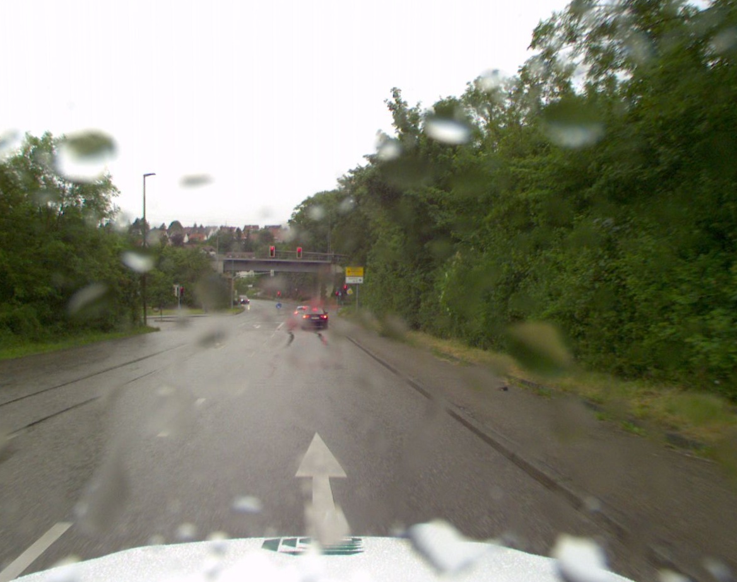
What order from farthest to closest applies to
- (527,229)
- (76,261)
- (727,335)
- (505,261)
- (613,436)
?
(76,261) → (527,229) → (505,261) → (727,335) → (613,436)

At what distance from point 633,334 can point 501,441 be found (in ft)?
16.6

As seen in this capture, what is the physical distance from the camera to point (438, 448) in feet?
22.2

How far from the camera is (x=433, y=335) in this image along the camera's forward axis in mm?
25420

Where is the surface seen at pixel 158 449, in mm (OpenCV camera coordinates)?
(-2300, 1700, 6368)

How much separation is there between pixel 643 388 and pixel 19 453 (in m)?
8.82

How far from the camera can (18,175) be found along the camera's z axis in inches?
821

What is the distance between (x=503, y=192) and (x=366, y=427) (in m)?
13.0

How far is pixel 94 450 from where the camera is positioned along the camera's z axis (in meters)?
6.22

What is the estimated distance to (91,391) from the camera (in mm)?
10665

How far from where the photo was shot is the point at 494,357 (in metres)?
16.2

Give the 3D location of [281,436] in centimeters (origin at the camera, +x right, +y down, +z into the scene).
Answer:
(-107, 170, 711)

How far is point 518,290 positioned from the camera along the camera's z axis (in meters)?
16.3

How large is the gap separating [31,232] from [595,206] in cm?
2189

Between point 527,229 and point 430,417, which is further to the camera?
point 527,229

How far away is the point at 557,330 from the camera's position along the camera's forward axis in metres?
13.4

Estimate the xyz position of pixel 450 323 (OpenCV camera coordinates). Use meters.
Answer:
(2.87, 1.19, 22.98)

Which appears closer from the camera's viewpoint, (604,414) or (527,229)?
(604,414)

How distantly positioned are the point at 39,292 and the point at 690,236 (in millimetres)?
21822

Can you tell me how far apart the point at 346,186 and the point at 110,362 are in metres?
55.4

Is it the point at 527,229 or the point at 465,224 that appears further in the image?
the point at 465,224

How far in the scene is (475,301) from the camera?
1923 centimetres

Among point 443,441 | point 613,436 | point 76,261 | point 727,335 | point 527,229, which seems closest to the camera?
point 443,441
